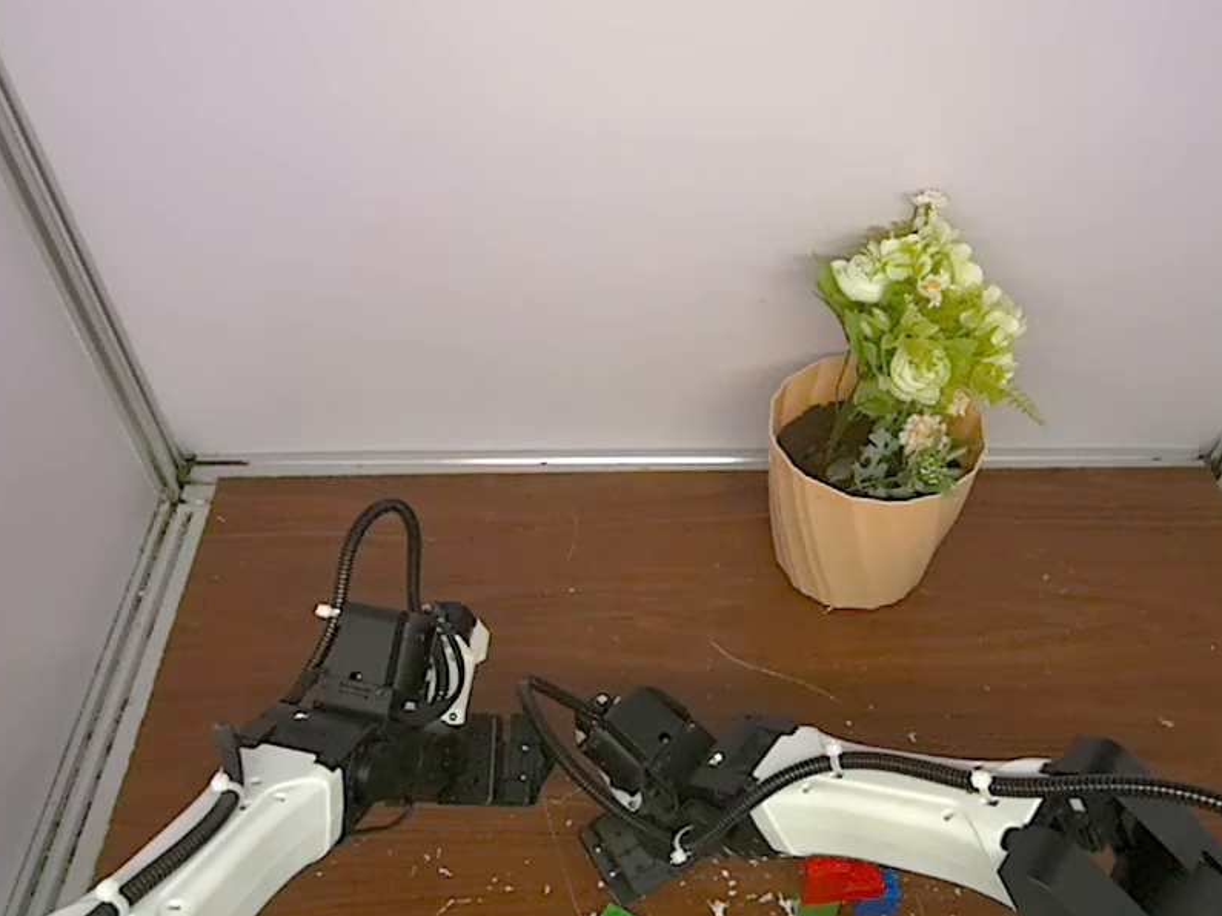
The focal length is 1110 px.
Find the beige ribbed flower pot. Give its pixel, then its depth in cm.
(843, 549), 100.3 cm
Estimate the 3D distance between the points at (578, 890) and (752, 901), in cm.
14.4
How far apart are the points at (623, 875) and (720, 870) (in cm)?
13.6
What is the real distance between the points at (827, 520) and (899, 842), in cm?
43.5
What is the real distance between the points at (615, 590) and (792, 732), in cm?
47.7
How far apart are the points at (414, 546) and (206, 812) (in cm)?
27.5
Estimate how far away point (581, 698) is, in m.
0.84
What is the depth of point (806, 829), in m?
0.63
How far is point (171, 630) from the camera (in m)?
1.11
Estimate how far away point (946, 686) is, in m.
1.05
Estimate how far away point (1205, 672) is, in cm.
105.8
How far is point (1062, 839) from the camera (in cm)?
54.7
